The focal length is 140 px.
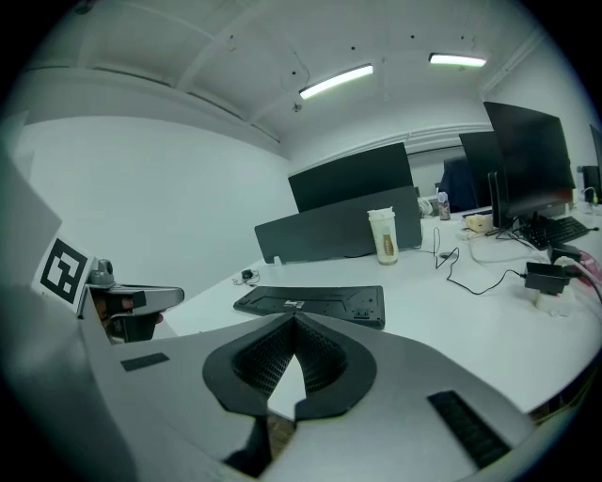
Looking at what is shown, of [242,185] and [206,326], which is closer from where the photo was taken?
[206,326]

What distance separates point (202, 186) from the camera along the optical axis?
131.9cm

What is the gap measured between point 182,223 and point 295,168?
295.2 centimetres

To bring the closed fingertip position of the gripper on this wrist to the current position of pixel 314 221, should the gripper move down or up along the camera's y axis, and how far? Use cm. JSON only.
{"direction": "up", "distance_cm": 14.2}

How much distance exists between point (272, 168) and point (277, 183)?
308mm

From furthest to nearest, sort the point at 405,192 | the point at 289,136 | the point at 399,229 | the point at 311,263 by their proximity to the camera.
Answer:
the point at 289,136, the point at 311,263, the point at 399,229, the point at 405,192

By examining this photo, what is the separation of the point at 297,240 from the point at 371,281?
15.96 inches

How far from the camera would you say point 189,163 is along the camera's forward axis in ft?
3.923

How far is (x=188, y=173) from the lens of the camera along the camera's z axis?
1184 mm

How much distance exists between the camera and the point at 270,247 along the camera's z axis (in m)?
0.801

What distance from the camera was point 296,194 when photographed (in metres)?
0.774

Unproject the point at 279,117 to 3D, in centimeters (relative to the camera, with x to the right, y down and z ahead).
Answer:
(-44.8, -282.9, 263.2)

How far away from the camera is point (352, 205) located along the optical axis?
552 mm

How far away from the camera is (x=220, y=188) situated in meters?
1.532

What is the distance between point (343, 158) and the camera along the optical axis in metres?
0.620

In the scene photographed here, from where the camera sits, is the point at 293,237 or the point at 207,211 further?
the point at 207,211

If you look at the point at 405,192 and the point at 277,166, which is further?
the point at 277,166

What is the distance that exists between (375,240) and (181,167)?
5.841 feet

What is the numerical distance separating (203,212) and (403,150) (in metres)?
1.680

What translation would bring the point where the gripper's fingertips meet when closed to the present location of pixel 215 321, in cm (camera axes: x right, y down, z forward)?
(-25.8, 20.2, 27.3)

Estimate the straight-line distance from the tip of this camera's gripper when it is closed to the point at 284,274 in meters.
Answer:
0.559

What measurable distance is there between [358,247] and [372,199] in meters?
0.211

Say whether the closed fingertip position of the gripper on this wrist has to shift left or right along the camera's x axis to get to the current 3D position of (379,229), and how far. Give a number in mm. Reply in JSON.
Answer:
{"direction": "right", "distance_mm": 271}

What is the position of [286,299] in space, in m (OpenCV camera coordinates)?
(-0.038, 0.170, 0.394)

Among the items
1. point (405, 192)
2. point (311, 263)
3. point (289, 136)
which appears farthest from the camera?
point (289, 136)

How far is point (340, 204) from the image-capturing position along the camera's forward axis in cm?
57.2

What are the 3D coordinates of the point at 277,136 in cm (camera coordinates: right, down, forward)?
(-55.9, -270.9, 320.2)
